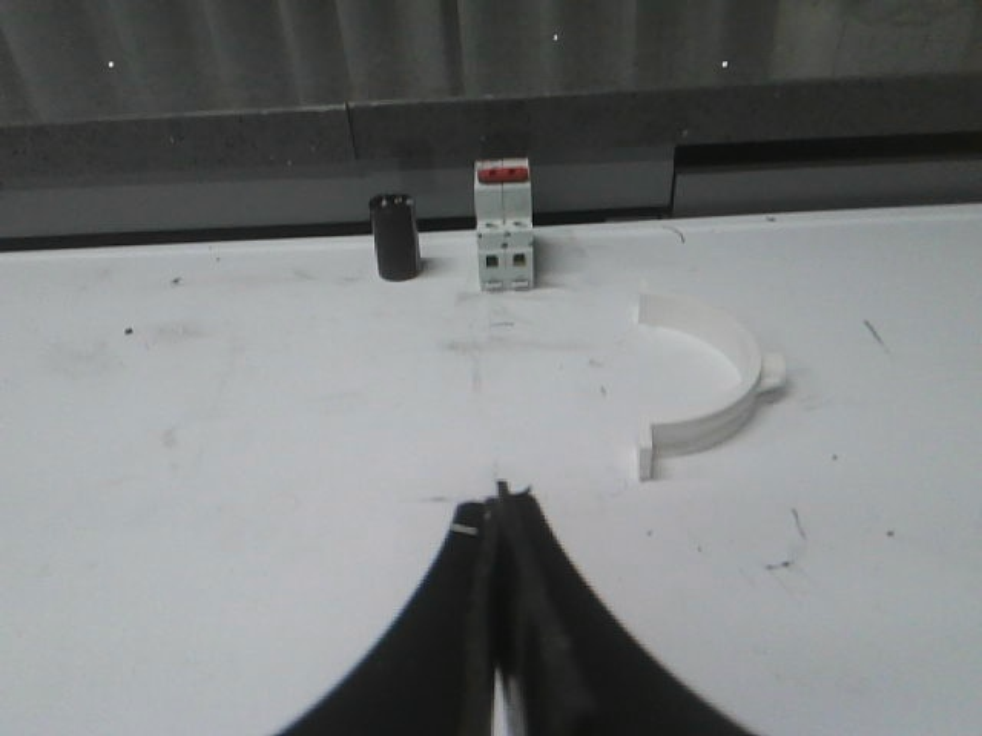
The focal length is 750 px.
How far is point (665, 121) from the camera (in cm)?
51.3
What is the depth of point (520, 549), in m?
0.094
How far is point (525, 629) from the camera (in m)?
0.080
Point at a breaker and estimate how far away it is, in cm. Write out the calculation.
Location: (502, 183)
Edge pixels: (475, 226), (530, 223)
Size in the image = sqrt((530 - 475)^2 + (226 - 223)^2) = 55 px
Real size ≈ 3.5 cm
Depth = focal length * real size / size in the image = 750 * 3.5 / 55 = 47.7 cm
